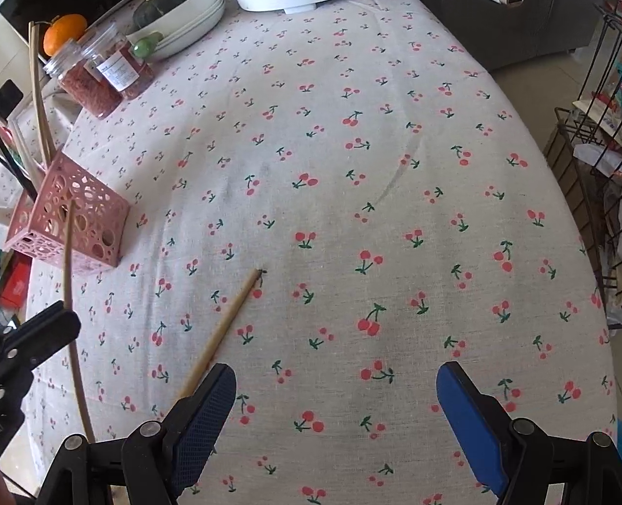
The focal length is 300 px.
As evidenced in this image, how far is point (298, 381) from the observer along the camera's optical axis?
6.18 inches

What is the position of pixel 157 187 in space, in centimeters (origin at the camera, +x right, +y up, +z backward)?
(-14.2, 6.3, -24.9)

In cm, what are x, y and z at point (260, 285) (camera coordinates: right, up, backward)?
(-3.2, -2.0, -18.6)

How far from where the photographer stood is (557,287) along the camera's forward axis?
133mm

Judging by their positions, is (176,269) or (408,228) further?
(176,269)

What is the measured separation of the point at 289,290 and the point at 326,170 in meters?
0.09

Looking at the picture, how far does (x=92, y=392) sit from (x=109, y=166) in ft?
0.81

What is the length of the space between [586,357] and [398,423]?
12.0 cm

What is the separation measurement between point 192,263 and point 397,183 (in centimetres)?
15.1

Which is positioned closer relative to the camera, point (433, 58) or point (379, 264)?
point (379, 264)

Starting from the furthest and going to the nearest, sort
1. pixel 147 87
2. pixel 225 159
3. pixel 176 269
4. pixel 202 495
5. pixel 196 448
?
pixel 147 87, pixel 225 159, pixel 176 269, pixel 202 495, pixel 196 448

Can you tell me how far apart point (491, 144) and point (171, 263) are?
25.0 cm

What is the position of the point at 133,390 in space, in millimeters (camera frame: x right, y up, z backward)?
(-139, -100, -185)

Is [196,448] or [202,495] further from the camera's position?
[202,495]

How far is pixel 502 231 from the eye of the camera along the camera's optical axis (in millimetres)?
155

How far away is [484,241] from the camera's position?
15.6cm

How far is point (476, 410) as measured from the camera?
0.231 ft

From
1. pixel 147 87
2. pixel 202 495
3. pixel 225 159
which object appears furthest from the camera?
pixel 147 87

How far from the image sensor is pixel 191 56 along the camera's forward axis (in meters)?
0.34

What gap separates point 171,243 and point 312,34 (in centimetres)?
27.3

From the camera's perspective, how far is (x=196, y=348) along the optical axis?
0.18m

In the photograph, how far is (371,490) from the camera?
12.1 cm

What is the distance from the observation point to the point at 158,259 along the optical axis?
0.22m
